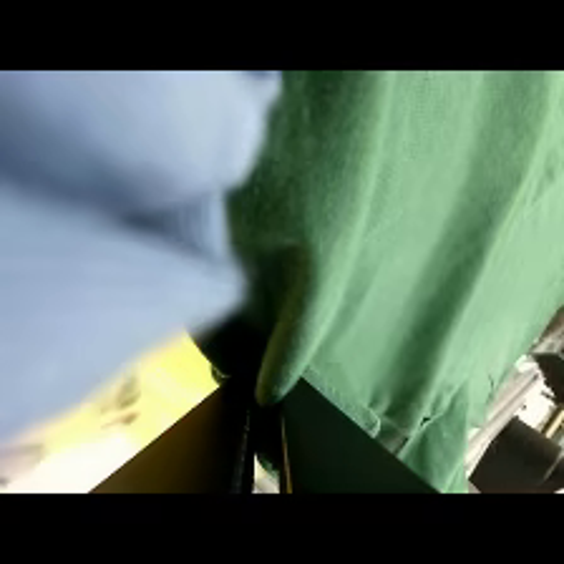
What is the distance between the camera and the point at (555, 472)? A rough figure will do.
711 mm
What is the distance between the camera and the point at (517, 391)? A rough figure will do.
805 mm
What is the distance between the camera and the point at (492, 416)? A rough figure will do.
737 mm
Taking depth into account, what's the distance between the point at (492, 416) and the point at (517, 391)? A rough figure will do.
92 mm
